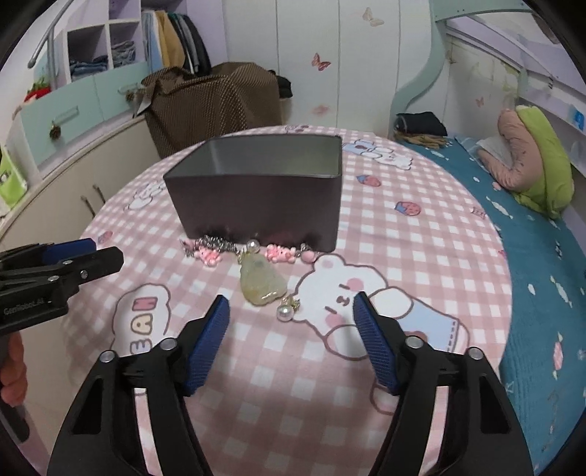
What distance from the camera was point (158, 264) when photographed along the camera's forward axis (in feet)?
0.602

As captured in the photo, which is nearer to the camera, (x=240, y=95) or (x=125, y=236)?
(x=125, y=236)

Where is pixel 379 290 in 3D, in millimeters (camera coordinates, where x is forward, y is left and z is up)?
(153, -65, -34)

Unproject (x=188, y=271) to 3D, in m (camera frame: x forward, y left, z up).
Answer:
(0.176, 0.086, -0.024)

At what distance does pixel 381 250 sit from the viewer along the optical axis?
7.15 inches

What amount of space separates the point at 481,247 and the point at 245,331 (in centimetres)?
23.6

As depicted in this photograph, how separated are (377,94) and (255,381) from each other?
5.458ft

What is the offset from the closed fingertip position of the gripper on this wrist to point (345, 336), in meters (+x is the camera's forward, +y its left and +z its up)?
(0.001, -0.033, -0.021)

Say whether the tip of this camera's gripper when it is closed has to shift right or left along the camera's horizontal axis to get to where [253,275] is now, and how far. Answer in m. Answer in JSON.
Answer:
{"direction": "left", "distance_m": 0.027}

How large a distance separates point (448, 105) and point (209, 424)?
1892 millimetres

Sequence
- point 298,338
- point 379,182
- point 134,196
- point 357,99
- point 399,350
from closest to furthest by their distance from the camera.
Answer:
point 399,350
point 298,338
point 379,182
point 134,196
point 357,99

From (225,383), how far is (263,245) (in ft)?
0.380

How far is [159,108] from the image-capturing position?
29.48 inches

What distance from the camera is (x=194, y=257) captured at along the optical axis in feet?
0.617

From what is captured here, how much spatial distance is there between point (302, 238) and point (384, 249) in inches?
2.82

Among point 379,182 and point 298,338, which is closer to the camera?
point 298,338

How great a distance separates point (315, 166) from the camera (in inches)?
9.05

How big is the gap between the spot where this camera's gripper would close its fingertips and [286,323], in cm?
1.9

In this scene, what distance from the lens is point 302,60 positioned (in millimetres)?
1124

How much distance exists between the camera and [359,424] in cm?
8.9

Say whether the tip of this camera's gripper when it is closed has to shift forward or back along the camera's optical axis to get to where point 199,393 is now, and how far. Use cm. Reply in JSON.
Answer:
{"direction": "back", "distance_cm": 2.4}

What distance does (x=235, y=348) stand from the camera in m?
0.128

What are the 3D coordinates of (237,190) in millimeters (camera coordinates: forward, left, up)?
(158, 38, 38)

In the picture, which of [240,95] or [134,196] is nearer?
[134,196]

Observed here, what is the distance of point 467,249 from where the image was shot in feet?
0.565

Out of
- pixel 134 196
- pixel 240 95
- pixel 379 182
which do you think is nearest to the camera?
pixel 379 182

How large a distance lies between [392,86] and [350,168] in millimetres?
1410
